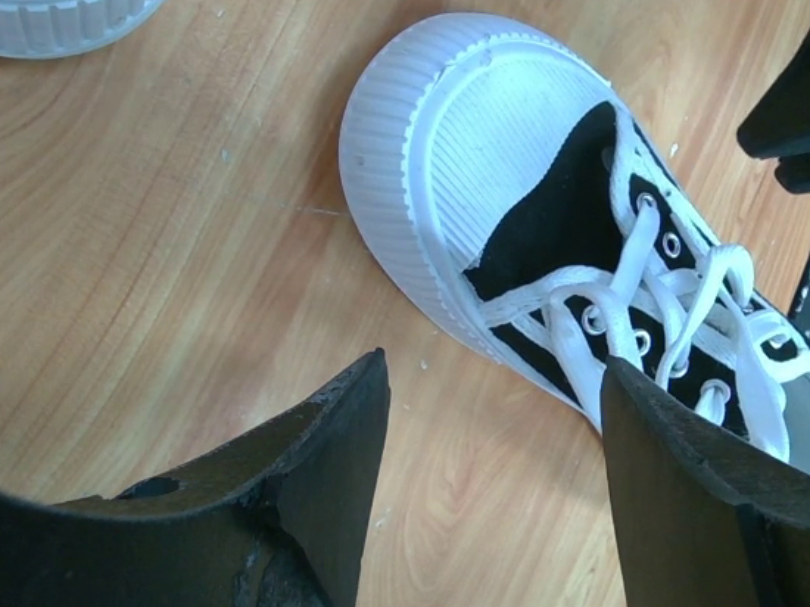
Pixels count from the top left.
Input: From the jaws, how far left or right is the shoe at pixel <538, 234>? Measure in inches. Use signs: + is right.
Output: +0.5
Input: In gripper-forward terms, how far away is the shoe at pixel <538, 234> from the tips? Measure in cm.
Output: 4.7
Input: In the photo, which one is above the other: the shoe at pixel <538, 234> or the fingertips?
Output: the shoe at pixel <538, 234>
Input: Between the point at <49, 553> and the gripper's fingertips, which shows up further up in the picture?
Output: the gripper's fingertips
